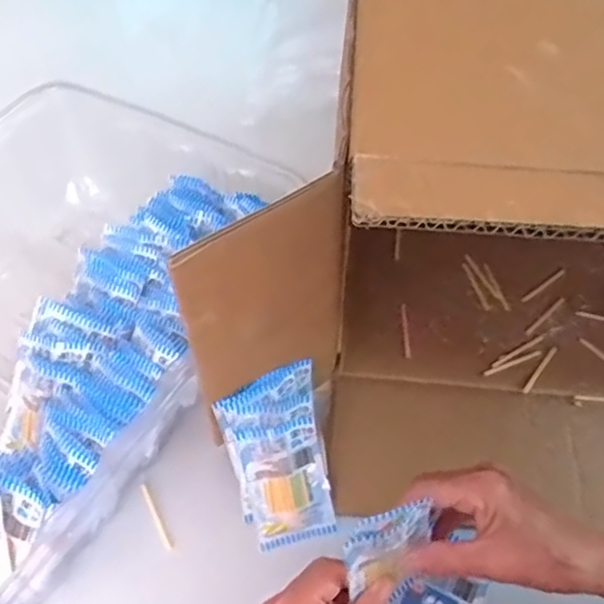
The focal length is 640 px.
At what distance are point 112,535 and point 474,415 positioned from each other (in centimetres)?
32.7

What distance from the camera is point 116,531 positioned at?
51.3 cm

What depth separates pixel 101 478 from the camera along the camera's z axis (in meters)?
0.460

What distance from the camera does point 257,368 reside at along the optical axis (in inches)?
19.40

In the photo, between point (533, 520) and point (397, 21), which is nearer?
point (533, 520)

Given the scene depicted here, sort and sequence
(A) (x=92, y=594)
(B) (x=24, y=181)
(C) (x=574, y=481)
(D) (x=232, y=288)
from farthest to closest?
1. (B) (x=24, y=181)
2. (C) (x=574, y=481)
3. (A) (x=92, y=594)
4. (D) (x=232, y=288)

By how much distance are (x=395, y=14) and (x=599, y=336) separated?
365mm

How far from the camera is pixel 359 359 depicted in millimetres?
607

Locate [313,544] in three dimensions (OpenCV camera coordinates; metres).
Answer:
(0.009, 0.194, 0.512)

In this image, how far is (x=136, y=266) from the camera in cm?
57.9

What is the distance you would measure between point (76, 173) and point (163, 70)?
0.230 metres

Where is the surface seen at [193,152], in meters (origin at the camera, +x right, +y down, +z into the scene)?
(-0.106, -0.145, 0.617)

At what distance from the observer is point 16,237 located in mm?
699

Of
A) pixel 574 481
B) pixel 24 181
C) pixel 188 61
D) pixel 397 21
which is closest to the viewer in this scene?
pixel 574 481

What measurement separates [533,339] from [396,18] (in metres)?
0.334

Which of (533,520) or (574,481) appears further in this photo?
(574,481)

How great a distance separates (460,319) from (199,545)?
1.053ft

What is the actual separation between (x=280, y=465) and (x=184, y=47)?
588mm

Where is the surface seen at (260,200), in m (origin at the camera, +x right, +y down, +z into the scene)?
(-0.039, -0.095, 0.596)

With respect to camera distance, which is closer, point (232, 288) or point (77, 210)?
point (232, 288)

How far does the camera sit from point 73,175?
28.33 inches

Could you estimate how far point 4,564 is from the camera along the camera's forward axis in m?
0.450

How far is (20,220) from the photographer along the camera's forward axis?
2.296 feet
